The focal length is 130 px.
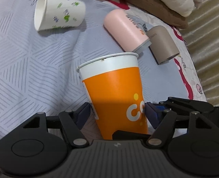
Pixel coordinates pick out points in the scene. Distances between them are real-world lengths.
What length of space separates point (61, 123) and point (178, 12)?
79.6cm

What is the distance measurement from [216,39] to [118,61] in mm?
1171

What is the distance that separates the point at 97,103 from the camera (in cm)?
14.6

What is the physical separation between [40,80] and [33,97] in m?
0.028

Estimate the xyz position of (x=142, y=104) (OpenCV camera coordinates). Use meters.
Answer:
(0.039, 0.020, 0.149)

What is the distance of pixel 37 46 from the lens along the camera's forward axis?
17.6cm

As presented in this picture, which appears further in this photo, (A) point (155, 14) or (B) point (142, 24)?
(A) point (155, 14)

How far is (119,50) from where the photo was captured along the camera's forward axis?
284mm

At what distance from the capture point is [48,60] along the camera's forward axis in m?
0.179

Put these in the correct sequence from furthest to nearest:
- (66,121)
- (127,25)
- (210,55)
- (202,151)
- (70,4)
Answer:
(210,55) → (127,25) → (70,4) → (66,121) → (202,151)

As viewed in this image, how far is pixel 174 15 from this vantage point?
58.2 centimetres

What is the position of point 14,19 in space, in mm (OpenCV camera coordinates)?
(-175, -118, 157)

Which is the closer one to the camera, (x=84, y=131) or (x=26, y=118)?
(x=26, y=118)

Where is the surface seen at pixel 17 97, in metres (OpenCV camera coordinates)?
(-0.124, 0.015, 0.139)

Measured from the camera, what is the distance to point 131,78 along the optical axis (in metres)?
0.139

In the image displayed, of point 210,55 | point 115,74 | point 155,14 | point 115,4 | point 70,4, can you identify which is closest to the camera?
point 115,74

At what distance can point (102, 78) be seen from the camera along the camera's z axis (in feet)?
0.444

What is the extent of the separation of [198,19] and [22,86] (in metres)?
1.409

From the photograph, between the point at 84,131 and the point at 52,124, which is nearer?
the point at 52,124

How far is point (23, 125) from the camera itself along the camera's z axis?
0.073 meters

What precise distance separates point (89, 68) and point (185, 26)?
2.824 feet

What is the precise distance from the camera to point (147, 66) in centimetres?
33.3

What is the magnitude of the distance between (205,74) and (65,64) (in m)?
1.079
